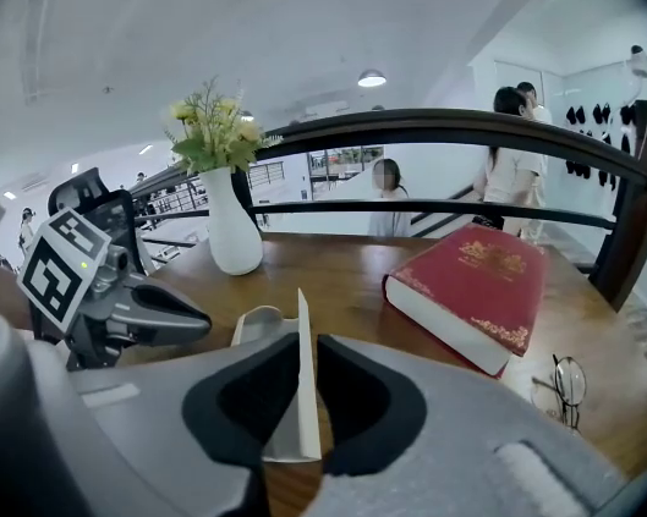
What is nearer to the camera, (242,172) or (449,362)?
(449,362)

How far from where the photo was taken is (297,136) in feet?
1.39

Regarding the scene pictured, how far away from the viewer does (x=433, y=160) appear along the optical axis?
1628 mm

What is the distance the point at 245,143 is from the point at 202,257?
334mm

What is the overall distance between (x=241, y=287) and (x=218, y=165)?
21.8 cm

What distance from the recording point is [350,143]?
16.21 inches

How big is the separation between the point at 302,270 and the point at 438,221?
6.344ft

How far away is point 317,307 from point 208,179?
0.893 feet

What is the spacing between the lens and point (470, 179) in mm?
1548

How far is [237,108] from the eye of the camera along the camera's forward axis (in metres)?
0.21

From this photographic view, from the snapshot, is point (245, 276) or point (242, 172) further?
point (242, 172)

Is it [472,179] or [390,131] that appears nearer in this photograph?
[390,131]

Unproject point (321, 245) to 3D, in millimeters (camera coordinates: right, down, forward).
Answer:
(-5, -31, 426)

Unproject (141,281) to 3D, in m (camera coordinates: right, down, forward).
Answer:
(-0.203, 0.030, 0.152)

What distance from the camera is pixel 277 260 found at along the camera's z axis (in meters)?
0.39

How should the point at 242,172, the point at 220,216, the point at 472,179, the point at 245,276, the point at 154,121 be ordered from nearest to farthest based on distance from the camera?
the point at 220,216 → the point at 245,276 → the point at 242,172 → the point at 472,179 → the point at 154,121

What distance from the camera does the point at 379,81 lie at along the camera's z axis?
246.0cm

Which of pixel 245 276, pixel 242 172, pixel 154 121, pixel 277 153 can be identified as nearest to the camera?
pixel 245 276

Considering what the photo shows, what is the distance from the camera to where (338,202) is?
0.51m

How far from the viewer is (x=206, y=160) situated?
0.742 ft

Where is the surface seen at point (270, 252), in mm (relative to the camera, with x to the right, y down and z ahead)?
(-124, -14, 422)

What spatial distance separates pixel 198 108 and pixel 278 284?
313mm

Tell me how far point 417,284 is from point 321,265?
188 millimetres
